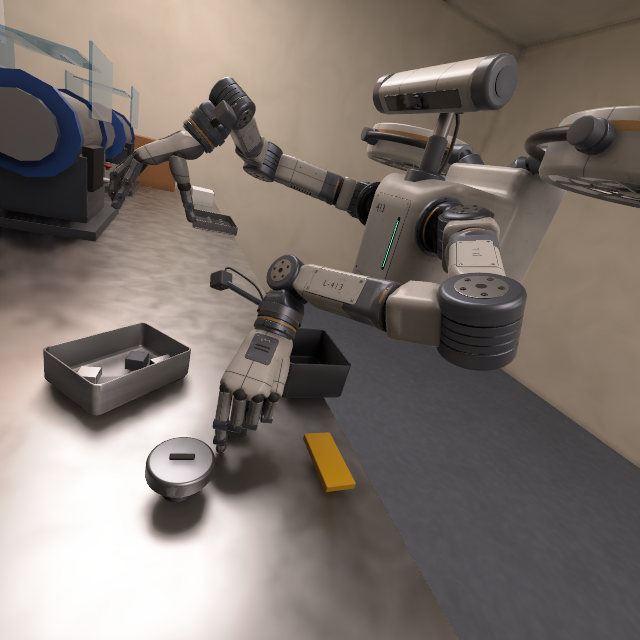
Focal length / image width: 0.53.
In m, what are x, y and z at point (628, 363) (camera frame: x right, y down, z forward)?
(2.274, 0.321, 2.590)

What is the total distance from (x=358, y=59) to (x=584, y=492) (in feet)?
12.28

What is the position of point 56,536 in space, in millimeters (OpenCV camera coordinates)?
(-240, 197, 321)

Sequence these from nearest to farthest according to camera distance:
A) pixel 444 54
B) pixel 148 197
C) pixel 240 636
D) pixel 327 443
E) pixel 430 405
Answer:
pixel 240 636
pixel 327 443
pixel 148 197
pixel 430 405
pixel 444 54

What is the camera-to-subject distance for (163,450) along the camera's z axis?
15.03 inches

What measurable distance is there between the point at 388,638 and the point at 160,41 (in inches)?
141.38

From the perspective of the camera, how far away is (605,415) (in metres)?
2.69

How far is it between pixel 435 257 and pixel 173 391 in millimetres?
511

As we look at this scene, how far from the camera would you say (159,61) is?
2714 millimetres

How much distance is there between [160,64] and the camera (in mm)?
2724

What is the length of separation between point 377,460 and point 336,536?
5.249ft

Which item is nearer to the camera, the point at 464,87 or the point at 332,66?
the point at 464,87

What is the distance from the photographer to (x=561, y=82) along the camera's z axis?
10.597 feet

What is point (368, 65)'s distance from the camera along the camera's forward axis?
3.22 m

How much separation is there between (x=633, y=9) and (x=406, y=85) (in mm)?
3531

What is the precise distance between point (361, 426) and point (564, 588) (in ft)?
3.65

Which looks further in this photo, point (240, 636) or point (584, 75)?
point (584, 75)

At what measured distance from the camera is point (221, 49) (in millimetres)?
2810

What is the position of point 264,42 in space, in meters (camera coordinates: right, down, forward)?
(-0.455, -2.277, 2.884)

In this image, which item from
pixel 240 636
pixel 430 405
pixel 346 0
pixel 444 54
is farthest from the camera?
pixel 444 54

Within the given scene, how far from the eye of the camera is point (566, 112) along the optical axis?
316.5 centimetres

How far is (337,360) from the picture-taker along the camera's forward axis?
2.188ft

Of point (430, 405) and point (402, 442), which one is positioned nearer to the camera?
point (402, 442)
